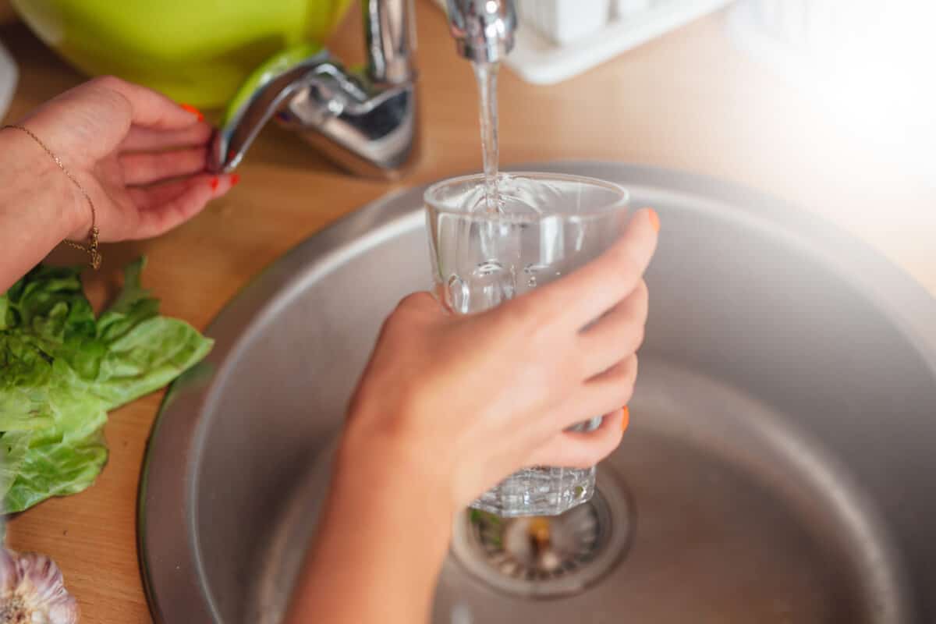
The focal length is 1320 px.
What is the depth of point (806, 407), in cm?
64.8
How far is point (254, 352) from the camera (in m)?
0.595
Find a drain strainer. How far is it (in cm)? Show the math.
Pixel: (547, 544)
Edge pixels: (459, 562), (632, 525)
Apparent span = sqrt((632 - 459)**2 + (562 - 525)**2) = 177 px
Actual span ~ 8.6 cm
Distance from the camera = focal length * actual span / apparent span = 1320 * 8.6 / 177 = 64.1 cm
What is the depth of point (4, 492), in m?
0.501
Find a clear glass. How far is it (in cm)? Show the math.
Pixel: (512, 268)
Edge pixels: (515, 173), (534, 512)
Apparent span = sqrt((534 - 515)**2 + (512 - 173)**2) = 340 px
Actual span ~ 12.9 cm
Distance from the camera = focal length * actual span / apparent span = 1320 * 12.9 / 340 = 50.1 cm
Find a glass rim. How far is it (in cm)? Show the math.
Pixel: (534, 175)
Edge pixels: (422, 196), (630, 196)
Apparent span = 630 - 422 = 208 px
Actual span ~ 7.5 cm
Distance from the camera = focal length * actual span / apparent span = 1320 * 7.5 / 208 = 47.6 cm
